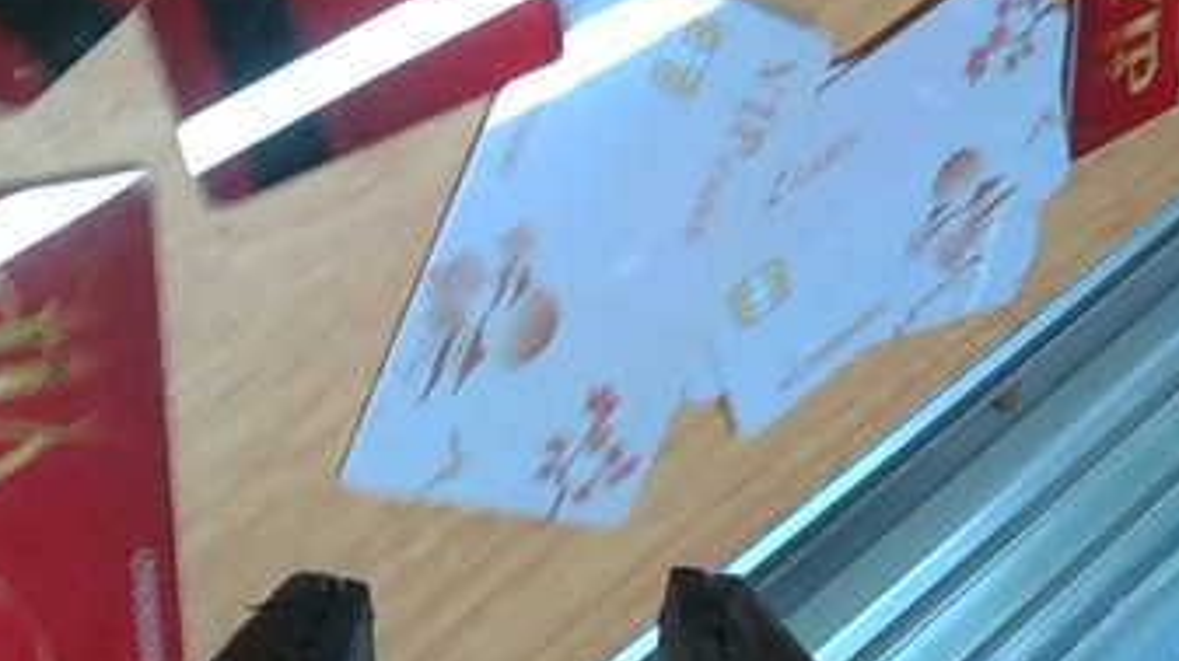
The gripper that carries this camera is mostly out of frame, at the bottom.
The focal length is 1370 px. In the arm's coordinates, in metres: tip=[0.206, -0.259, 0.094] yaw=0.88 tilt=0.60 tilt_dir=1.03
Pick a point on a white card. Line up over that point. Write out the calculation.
White card: at (554, 327)
Where the gripper would land: (116, 230)
Offset right in the image ≈ 0.062 m
Offset up in the image ≈ -0.030 m
Image right, in the arm's axes = (cos(yaw), sin(yaw)) = (cos(0.88), sin(0.88)) = (0.637, 0.771)
Image up, in the arm's axes = (-sin(yaw), cos(yaw)) = (-0.771, 0.637)
Move = offset right · image right + offset up · image up = 0.062 · (0.637, 0.771) + (-0.030) · (-0.771, 0.637) = (0.063, 0.029) m
New position = tip + move = (0.206, -0.259) + (0.063, 0.029) = (0.269, -0.230) m
Distance to move = √(0.063² + 0.029²) = 0.069 m
Already lined up (within 0.02 m)? 0.069 ≥ 0.02, so no
